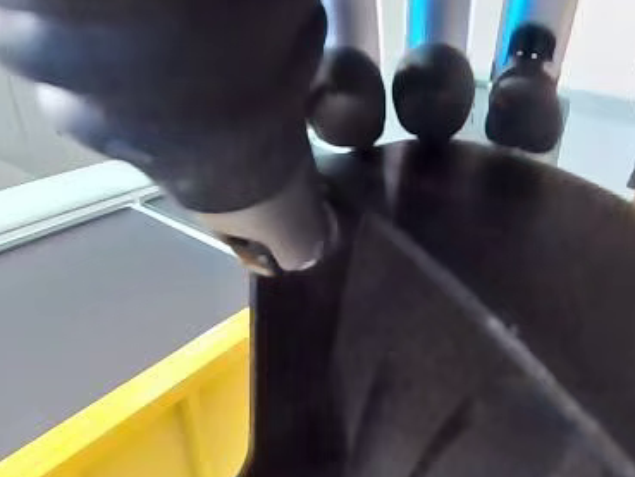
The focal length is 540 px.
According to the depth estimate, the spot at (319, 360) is 13.1 cm from the camera.
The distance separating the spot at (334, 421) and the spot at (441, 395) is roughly 4.4 cm.
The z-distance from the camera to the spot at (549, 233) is 9.5 cm.
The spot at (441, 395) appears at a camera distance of 10.0 cm.
